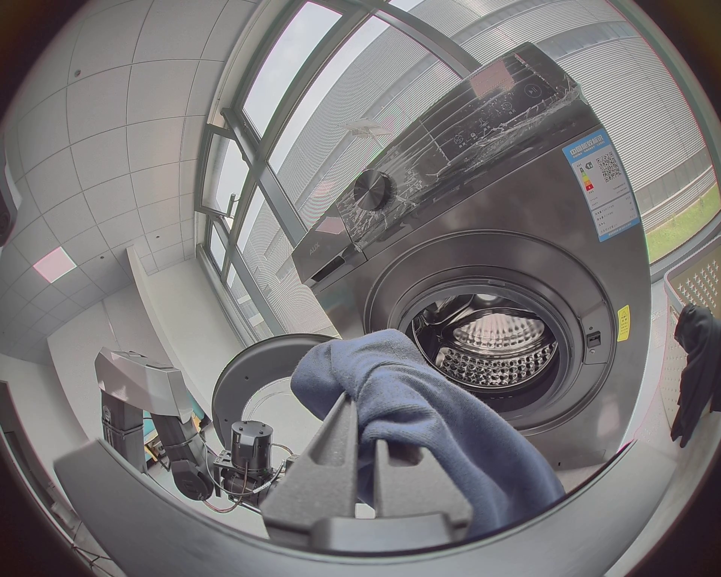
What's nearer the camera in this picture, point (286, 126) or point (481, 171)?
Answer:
point (481, 171)
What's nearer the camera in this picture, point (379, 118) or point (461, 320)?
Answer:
point (461, 320)
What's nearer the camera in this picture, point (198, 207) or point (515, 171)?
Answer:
point (515, 171)
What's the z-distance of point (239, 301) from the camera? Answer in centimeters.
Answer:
roughly 324 centimetres
